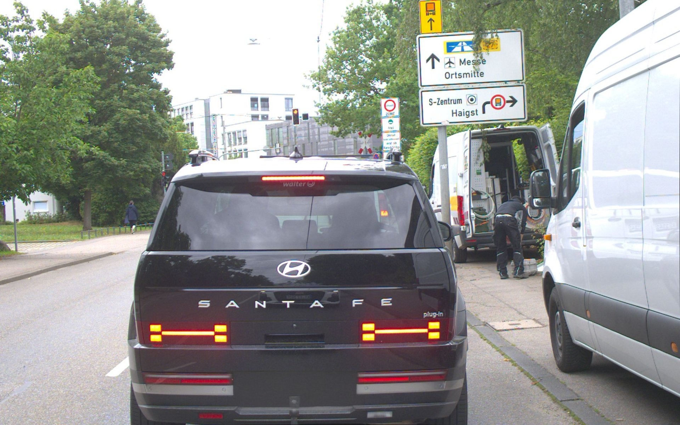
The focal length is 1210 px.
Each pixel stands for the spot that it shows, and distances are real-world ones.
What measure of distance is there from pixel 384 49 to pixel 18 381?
5268cm

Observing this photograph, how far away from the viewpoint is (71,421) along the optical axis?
26.8 ft

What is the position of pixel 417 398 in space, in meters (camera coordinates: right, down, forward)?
(0.39, 0.94, 6.05)

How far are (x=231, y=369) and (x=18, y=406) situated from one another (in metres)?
3.24

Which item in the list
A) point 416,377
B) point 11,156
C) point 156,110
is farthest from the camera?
point 156,110

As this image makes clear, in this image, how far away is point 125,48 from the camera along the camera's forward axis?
5837cm

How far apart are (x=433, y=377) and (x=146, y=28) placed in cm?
5509

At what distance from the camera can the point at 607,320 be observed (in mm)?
8059

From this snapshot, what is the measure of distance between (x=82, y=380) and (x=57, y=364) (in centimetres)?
121

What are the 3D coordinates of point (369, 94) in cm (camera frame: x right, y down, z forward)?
(163, -581, 6241)

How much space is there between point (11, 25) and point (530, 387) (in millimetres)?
28834

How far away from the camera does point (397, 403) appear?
6.06 metres

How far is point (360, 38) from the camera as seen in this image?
6173cm

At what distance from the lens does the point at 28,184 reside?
35.3 metres

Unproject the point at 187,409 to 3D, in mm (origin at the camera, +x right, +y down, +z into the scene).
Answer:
(-743, 993, 6025)

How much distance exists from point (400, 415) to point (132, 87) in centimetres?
5758

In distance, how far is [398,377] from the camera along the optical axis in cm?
604

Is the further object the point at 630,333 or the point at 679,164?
the point at 630,333

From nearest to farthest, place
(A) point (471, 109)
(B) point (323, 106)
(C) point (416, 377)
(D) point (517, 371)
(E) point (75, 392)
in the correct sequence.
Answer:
(C) point (416, 377), (E) point (75, 392), (D) point (517, 371), (A) point (471, 109), (B) point (323, 106)

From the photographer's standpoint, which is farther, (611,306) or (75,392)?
(75,392)

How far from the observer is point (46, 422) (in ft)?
26.5

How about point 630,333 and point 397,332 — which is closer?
point 397,332

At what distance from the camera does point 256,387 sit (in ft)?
19.7
